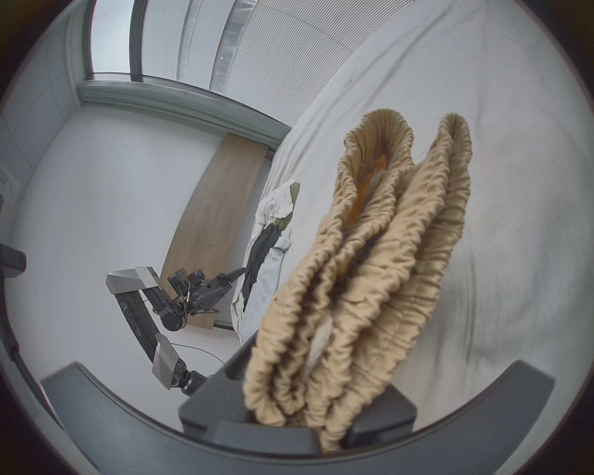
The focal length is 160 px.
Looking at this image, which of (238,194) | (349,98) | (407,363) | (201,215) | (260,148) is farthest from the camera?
(260,148)

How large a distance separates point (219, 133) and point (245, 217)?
0.808m

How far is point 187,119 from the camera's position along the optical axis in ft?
3.237

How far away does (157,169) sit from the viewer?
901 millimetres

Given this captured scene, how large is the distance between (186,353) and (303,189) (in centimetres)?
126.0

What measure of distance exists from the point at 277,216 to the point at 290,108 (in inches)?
40.77

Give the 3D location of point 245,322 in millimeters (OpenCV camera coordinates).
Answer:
(-171, 284, 494)

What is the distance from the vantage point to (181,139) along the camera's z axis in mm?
1009

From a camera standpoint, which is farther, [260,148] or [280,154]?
[260,148]

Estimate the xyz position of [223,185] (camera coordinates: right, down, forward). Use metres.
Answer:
(-0.525, -0.386, 1.066)

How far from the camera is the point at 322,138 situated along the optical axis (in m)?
0.470

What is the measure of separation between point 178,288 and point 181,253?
0.670 metres

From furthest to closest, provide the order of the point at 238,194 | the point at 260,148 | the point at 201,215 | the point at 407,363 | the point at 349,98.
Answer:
the point at 260,148 → the point at 238,194 → the point at 201,215 → the point at 349,98 → the point at 407,363

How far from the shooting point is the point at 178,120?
0.975 meters

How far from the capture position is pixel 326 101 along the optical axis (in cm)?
57.9

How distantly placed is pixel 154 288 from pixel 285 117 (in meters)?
1.395

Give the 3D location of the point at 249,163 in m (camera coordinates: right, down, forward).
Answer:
(-0.374, -0.609, 1.184)

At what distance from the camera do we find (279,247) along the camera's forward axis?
47.3 centimetres

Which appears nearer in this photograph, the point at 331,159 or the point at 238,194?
the point at 331,159

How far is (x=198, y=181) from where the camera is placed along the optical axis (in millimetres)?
997

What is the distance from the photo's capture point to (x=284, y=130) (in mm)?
1156

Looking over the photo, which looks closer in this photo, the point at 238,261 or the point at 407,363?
the point at 407,363

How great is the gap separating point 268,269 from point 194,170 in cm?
105.9
